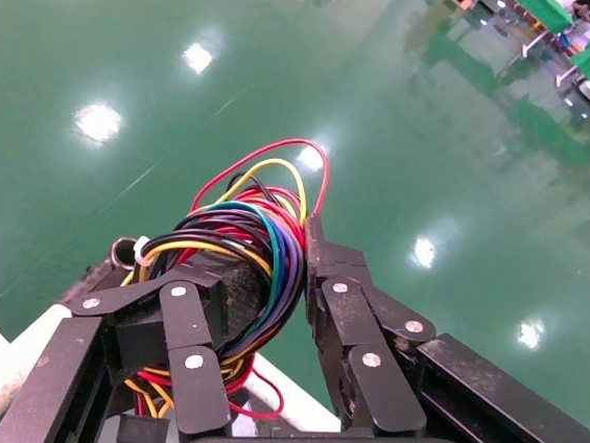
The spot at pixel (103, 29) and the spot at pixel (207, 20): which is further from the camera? The spot at pixel (207, 20)
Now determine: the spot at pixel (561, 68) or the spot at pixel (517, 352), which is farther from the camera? The spot at pixel (561, 68)
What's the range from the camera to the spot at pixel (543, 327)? Approximately 8.0 ft
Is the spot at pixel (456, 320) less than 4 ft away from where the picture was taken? No
